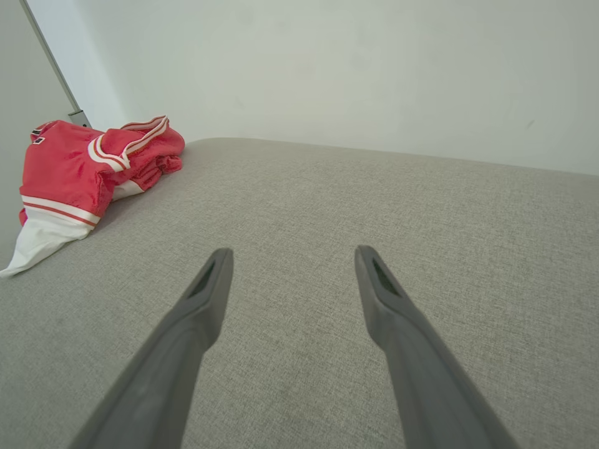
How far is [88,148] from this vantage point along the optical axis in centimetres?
39.2

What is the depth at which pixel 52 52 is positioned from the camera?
89.5cm

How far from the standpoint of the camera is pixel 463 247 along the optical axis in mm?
216

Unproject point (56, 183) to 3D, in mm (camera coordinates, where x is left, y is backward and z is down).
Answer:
(280, -353, -48)

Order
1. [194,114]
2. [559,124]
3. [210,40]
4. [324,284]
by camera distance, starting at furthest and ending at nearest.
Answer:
[194,114] > [210,40] > [559,124] > [324,284]

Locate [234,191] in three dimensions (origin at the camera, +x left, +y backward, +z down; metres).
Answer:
(0.075, -0.354, -0.038)

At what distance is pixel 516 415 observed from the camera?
129 mm

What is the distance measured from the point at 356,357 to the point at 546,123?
0.467 meters

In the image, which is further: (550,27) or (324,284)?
(550,27)

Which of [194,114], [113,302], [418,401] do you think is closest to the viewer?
[418,401]

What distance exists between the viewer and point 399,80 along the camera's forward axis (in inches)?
20.32

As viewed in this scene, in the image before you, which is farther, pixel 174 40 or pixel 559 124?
pixel 174 40

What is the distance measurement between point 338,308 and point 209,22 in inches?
27.91

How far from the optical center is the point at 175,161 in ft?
1.502

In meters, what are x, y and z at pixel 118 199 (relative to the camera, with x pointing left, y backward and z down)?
(0.232, -0.397, -0.032)

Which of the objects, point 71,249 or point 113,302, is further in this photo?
point 71,249

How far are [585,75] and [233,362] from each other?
53.0 centimetres

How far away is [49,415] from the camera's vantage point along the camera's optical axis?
18.6 cm

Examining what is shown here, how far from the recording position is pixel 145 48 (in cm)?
82.8

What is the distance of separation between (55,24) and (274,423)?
1191 millimetres

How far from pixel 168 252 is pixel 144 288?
0.138ft

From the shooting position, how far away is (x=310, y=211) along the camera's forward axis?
0.290 metres

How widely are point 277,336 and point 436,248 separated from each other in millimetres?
130
